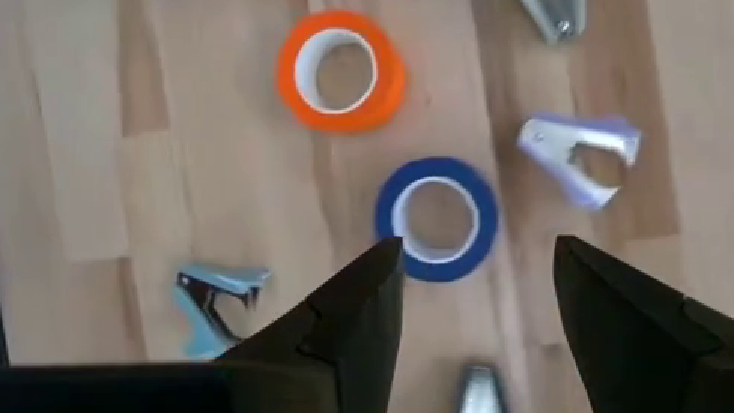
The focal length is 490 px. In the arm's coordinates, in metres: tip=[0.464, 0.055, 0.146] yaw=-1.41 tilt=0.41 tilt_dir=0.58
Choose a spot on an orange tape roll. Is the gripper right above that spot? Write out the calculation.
Orange tape roll: at (340, 71)
Where the gripper would land: (509, 212)
Error right in the image: about -0.091 m
Error up in the image: about 0.077 m
Image right, in the arm's axes = (cos(yaw), sin(yaw)) = (cos(-1.41), sin(-1.41)) = (0.160, -0.987)
Image up, in the arm's axes = (-sin(yaw), cos(yaw)) = (0.987, 0.160)
Move = error right * image right + error up * image up = -0.091 * (0.160, -0.987) + 0.077 * (0.987, 0.160) = (0.061, 0.102) m
Target = tip + move = (0.464, 0.055) + (0.061, 0.102) = (0.525, 0.157) m
Length of the move = sqrt(0.061^2 + 0.102^2) = 0.119 m
Lined up (within 0.02 m)? 0.119 >= 0.02, so no
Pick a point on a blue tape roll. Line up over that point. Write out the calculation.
Blue tape roll: at (435, 221)
Where the gripper would land: (509, 212)
Error right in the image: about -0.039 m
Error up in the image: about -0.005 m
Image right, in the arm's axes = (cos(yaw), sin(yaw)) = (cos(-1.41), sin(-1.41)) = (0.160, -0.987)
Image up, in the arm's axes = (-sin(yaw), cos(yaw)) = (0.987, 0.160)
Move = error right * image right + error up * image up = -0.039 * (0.160, -0.987) + (-0.005) * (0.987, 0.160) = (-0.011, 0.038) m
Target = tip + move = (0.464, 0.055) + (-0.011, 0.038) = (0.453, 0.093) m
Length of the move = sqrt((-0.011)^2 + 0.038^2) = 0.040 m
Lined up before the move (within 0.02 m)? 0.040 >= 0.02, so no
